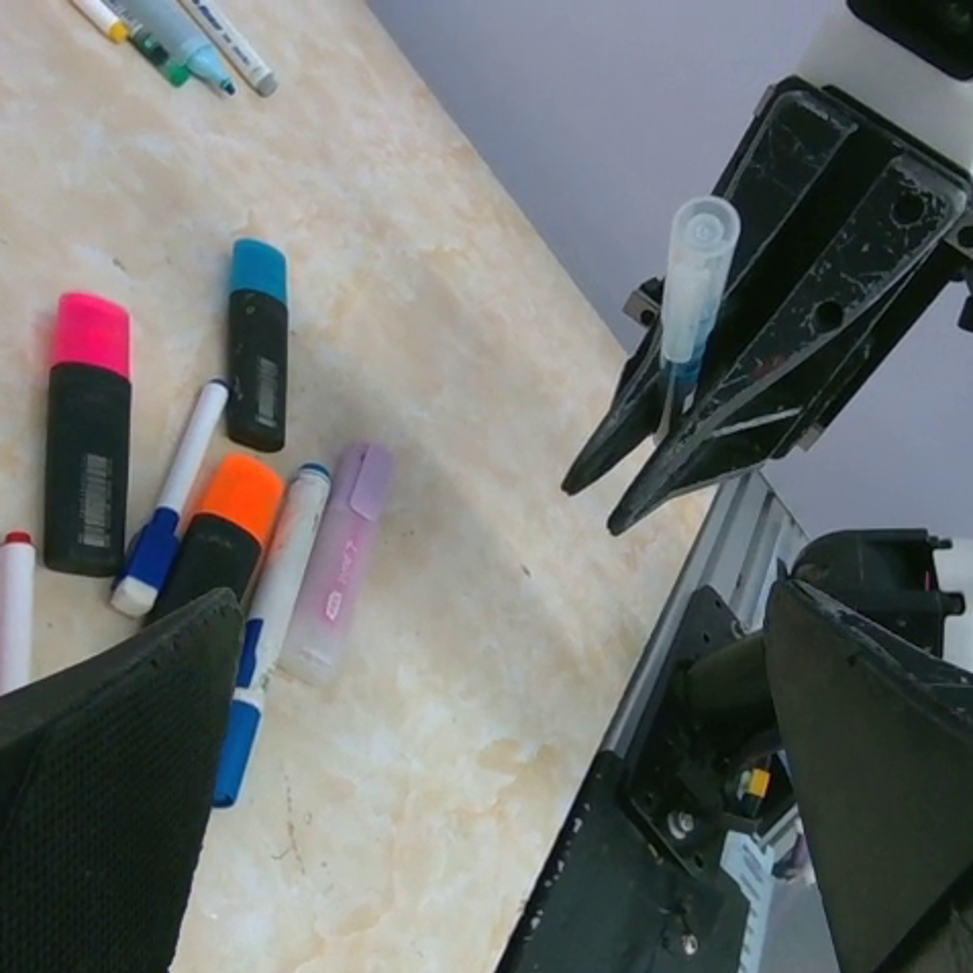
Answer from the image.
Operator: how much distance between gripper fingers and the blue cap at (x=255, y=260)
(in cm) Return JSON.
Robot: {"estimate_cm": 29.8}
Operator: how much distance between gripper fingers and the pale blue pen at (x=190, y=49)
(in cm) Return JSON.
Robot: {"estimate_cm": 41.5}
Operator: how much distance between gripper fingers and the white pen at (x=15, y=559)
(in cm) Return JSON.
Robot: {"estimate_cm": 18.4}
